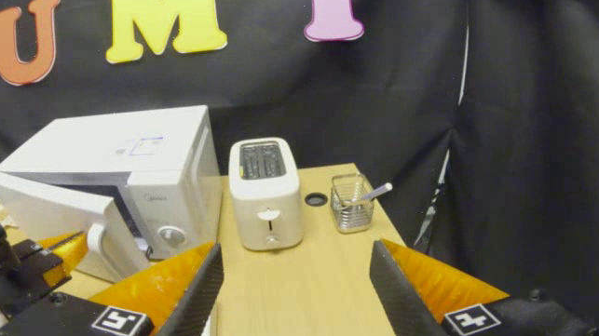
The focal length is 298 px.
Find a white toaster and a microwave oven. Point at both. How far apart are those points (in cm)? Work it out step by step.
White toaster: pixel (264, 195), depth ≈ 49.8 cm
Microwave oven: pixel (124, 148), depth ≈ 46.8 cm
Difference in the image plane ≈ 26.1 cm
Depth difference = 49.8 − 46.8 = 3.0 cm
Total distance = √(difference in the image plane² + depth difference²) = √(26.1² + 3.0²) = 26.3 cm
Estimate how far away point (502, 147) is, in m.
0.691
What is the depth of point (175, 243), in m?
0.429
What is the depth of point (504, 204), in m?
0.691
